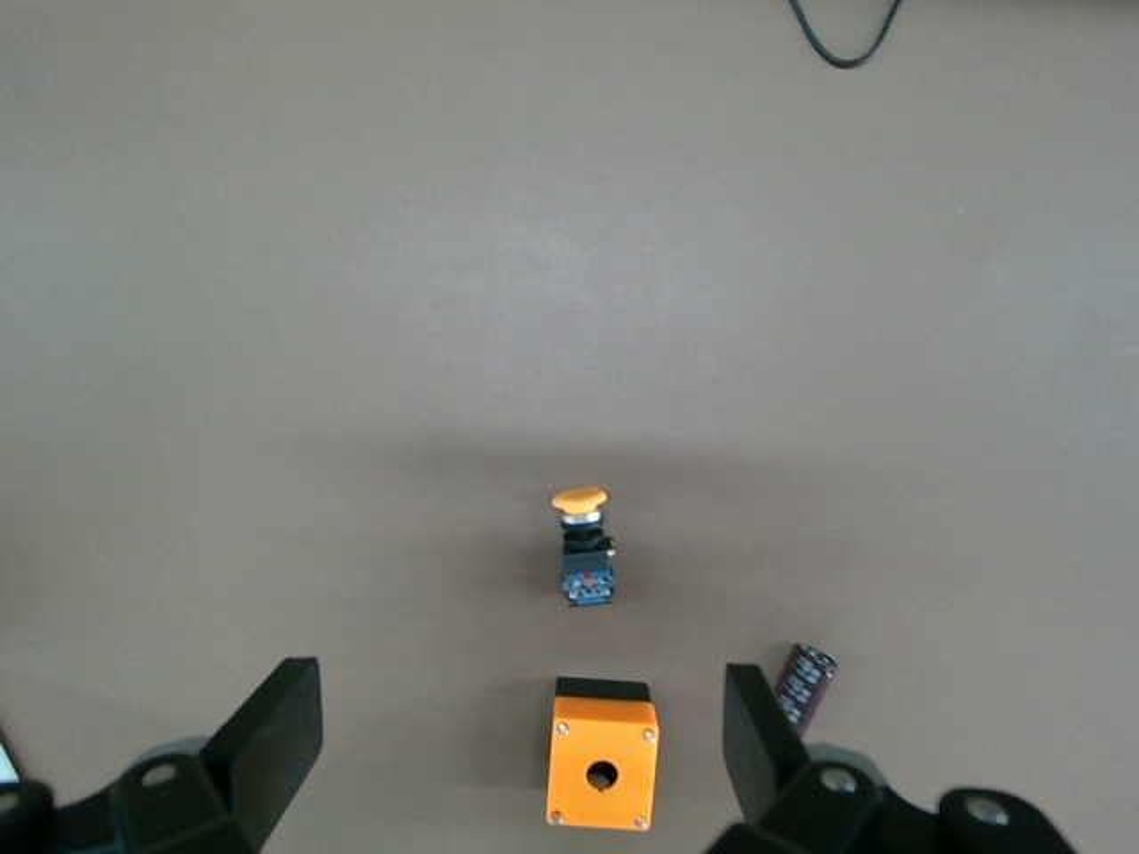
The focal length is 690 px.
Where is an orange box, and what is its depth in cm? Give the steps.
Location: (602, 733)
Endpoints: (550, 750), (655, 757)
Size in pixels = √((655 − 550)² + (757 − 750)²) = 105 px
Real size ≈ 7.1 cm
Distance from the camera = focal length × real size / size in pixels = 690 × 7.1 / 105 = 46.7 cm
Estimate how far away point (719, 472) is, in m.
0.505
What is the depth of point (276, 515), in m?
0.508
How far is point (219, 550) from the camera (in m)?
0.511
